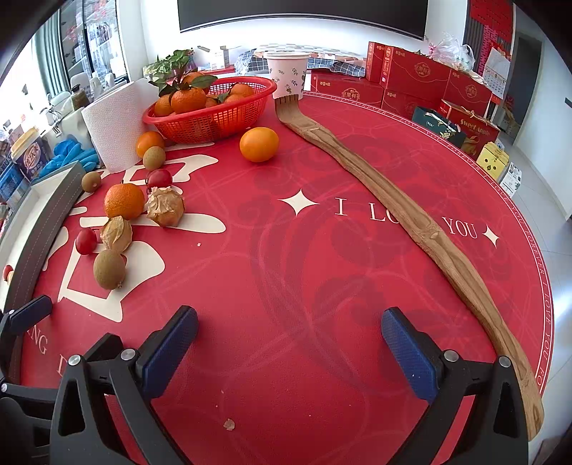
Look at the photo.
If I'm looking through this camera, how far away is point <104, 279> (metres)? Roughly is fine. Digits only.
0.10
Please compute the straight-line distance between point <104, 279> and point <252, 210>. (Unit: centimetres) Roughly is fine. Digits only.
12
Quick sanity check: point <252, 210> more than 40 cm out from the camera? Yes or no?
no
